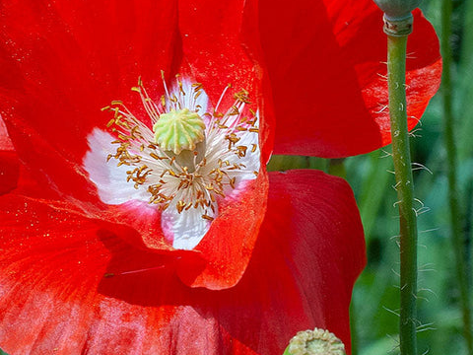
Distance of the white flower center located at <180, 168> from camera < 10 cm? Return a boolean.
False
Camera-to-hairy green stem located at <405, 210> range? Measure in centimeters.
~21.2 cm
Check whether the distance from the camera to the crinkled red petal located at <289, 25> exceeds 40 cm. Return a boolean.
False
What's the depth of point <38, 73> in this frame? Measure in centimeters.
~25.1 cm
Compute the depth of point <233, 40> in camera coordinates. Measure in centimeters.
~25.4 cm
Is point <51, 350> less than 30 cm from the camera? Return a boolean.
True
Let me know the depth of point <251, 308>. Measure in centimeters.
~22.9 cm
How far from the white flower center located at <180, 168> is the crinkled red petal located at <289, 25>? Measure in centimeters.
~4.0 cm
